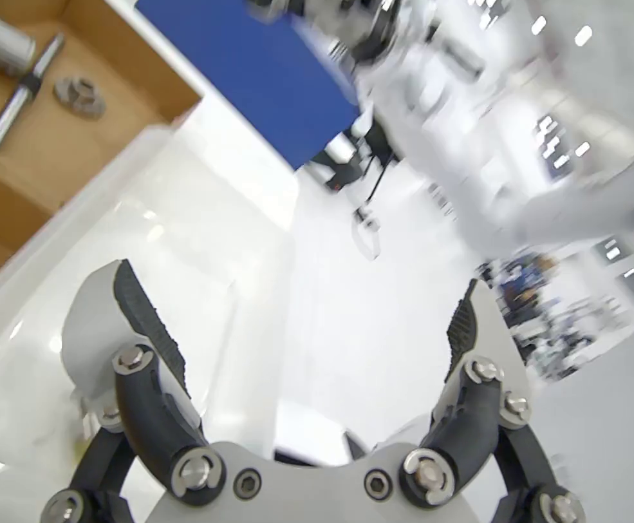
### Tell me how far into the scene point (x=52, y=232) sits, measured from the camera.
0.189 metres or so.

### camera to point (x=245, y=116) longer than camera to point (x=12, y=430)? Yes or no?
Yes

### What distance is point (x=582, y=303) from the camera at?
It's about 5.545 metres away.

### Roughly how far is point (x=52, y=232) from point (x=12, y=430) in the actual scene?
Around 0.132 metres.

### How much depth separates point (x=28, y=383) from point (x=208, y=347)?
Point (x=208, y=347) is 0.133 metres farther back.

